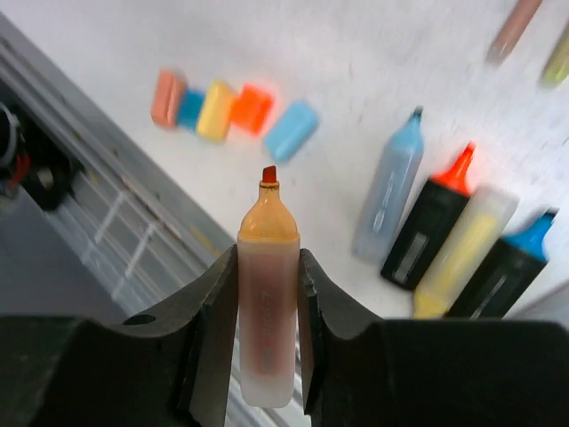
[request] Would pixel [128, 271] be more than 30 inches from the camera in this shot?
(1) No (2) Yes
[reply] (1)
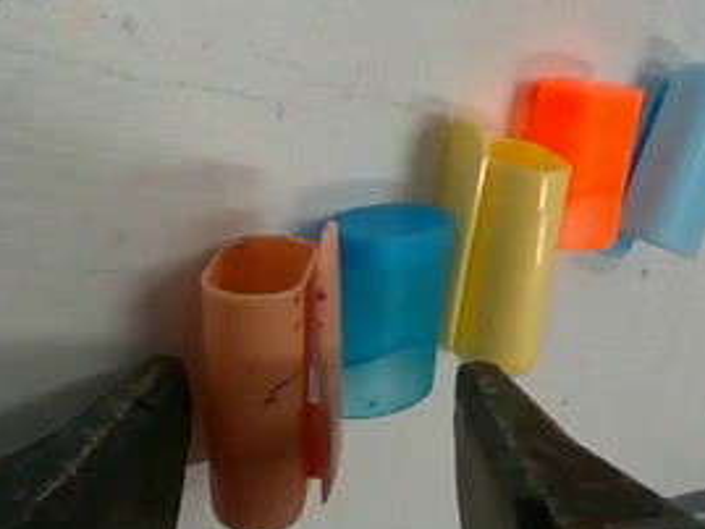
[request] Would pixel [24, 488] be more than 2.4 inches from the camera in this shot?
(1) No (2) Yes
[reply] (2)
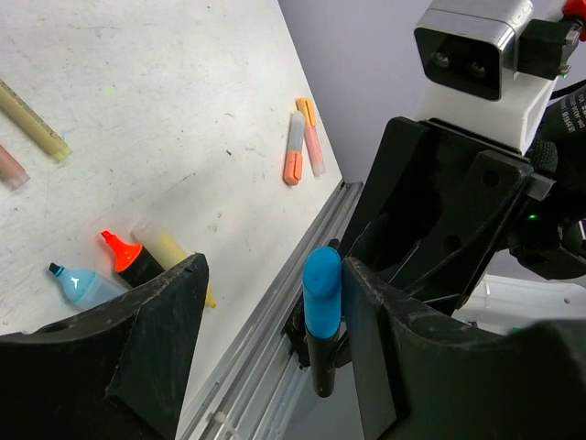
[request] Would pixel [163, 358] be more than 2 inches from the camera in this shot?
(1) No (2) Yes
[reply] (2)
